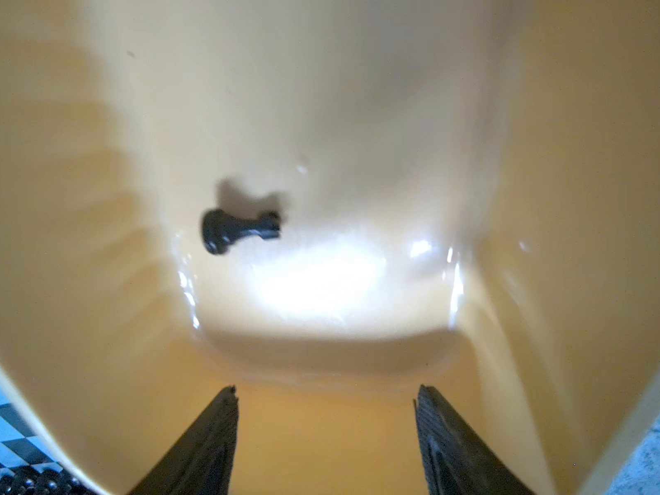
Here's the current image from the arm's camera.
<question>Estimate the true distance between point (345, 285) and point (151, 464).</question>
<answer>4.1in.</answer>
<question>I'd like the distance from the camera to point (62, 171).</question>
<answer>3.7in.</answer>
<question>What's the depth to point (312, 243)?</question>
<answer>4.7in.</answer>
